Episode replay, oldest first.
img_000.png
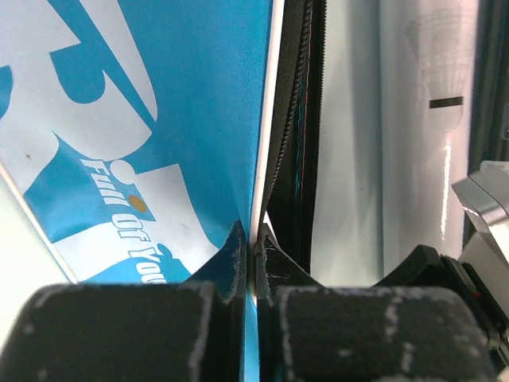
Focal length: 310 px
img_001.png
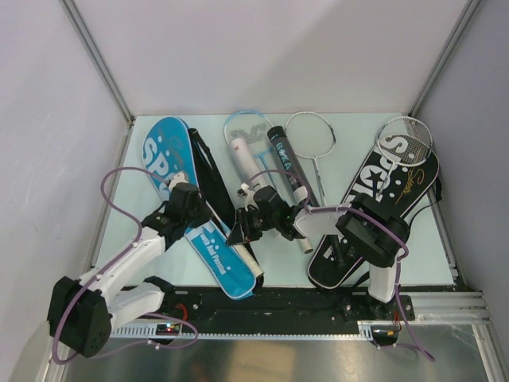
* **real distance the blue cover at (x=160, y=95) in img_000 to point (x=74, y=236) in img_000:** 10.3 cm
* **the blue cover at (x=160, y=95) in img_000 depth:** 16.0 cm
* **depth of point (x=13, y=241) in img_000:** 17.6 cm
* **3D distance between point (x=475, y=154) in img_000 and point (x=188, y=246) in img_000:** 30.4 cm
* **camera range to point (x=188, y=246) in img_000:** 18.9 cm
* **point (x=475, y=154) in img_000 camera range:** 31.7 cm
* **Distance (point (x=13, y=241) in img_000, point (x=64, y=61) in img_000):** 10.5 cm
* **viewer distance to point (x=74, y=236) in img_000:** 18.9 cm
